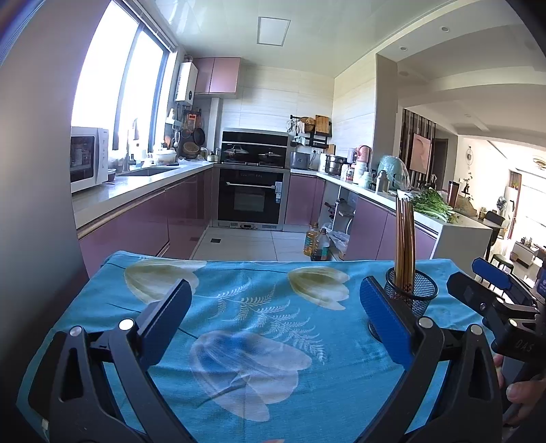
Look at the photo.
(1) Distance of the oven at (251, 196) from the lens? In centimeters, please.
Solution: 249.3 centimeters
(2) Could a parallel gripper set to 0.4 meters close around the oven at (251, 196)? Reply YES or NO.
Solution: NO
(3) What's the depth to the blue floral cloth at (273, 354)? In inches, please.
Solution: 9.1 inches
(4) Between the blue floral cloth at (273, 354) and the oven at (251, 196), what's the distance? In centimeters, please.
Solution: 232.7 centimeters
